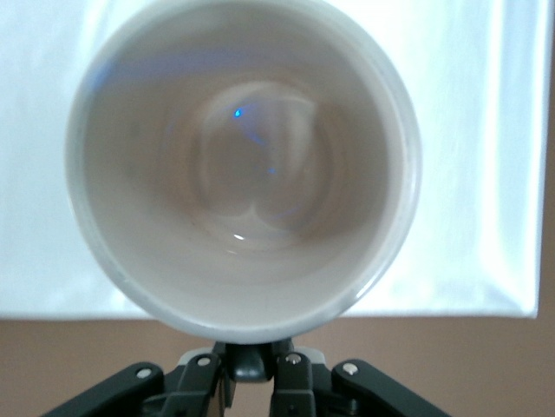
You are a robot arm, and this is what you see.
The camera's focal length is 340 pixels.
How much more distant than the spot at <277, 49> is the spot at <44, 109>, in cm? Leave out the unit.
15.6

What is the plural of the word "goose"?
Geese

Is the spot at <35, 348> in front of the spot at <201, 61>, as seen from the camera? (yes/no)
No

Check the photo: how much farther is the cloth at <486, 129> than the spot at <228, 193>, in cm? Leave out the unit.
12.1

I want to know how far the cloth at <486, 129> is from the spot at <277, 49>. I need it in cm. Leave out the unit.
25.2

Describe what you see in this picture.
A pale, round cup is seen from above, with its open top facing the camera. It sits in front of a shiny white sheet on a brown surface. Black gripper fingers reach in from the bottom edge and meet at the cup's near side.

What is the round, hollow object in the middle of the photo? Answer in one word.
Cup

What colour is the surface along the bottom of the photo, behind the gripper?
Brown

